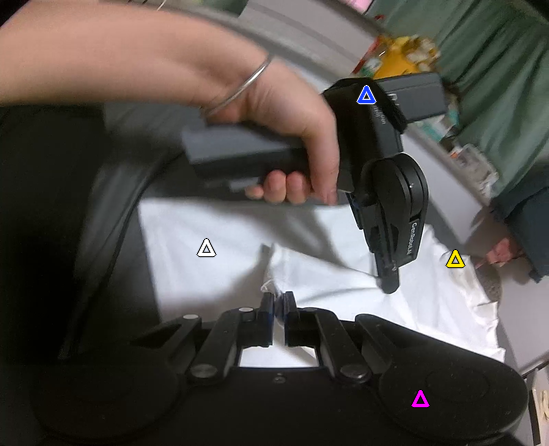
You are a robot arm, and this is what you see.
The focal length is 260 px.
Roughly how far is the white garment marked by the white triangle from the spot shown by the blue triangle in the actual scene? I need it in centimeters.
16.4
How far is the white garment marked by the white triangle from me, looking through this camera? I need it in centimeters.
20.3
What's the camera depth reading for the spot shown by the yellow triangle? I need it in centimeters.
45.2
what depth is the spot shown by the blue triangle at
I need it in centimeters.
13.1
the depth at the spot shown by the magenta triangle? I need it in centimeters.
4.2
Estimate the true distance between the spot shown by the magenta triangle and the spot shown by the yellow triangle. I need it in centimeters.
53.9
